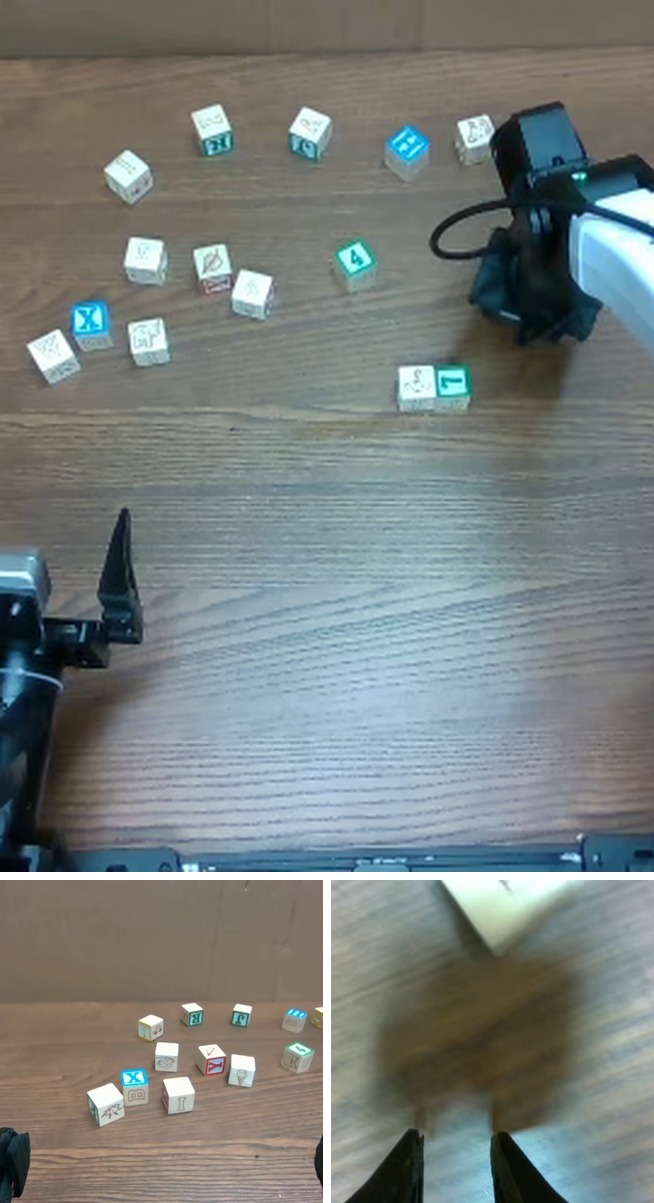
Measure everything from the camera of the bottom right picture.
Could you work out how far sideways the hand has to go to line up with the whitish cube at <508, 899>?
12 millimetres right or so.
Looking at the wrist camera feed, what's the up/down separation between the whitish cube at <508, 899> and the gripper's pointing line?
That's 72 millimetres up, gripper frame.
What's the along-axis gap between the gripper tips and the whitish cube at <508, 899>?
16 millimetres or so.
